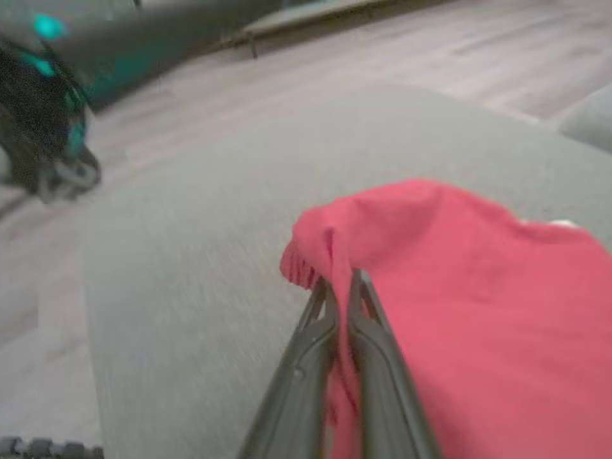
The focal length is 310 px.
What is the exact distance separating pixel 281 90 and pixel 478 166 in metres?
1.68

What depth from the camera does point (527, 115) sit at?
1168 mm

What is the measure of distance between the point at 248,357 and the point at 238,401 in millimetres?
27

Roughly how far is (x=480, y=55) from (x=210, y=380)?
221.1 centimetres

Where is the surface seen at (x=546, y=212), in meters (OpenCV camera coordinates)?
(0.209, -0.016, 0.253)

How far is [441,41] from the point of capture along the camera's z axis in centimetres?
184.4

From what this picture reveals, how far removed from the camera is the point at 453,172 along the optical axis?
30.9 centimetres

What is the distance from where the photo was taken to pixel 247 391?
18.8cm

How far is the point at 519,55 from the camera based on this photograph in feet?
5.78

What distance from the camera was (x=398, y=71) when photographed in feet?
6.01

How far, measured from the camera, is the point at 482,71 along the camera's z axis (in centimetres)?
163.5

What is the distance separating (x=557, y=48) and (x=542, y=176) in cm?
224.1

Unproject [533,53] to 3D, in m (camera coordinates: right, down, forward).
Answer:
(1.327, -1.037, 1.751)

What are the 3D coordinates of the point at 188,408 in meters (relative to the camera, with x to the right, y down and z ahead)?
(-0.072, 0.109, 0.190)

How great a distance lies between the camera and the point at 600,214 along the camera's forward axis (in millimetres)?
241

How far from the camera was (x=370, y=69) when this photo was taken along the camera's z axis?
6.197 ft
